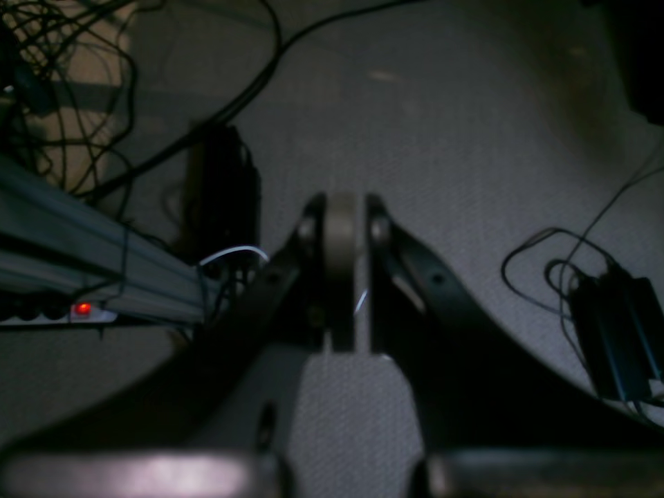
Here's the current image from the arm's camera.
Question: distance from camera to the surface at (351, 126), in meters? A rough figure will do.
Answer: 0.88 meters

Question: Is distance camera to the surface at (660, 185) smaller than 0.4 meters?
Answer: no

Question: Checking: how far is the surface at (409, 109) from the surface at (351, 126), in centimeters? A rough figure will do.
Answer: 15 centimeters

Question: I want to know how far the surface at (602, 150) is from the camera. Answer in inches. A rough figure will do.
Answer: 35 inches

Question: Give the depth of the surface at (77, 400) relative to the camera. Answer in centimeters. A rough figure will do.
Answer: 75 centimeters

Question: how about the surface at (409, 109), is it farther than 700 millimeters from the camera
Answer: yes

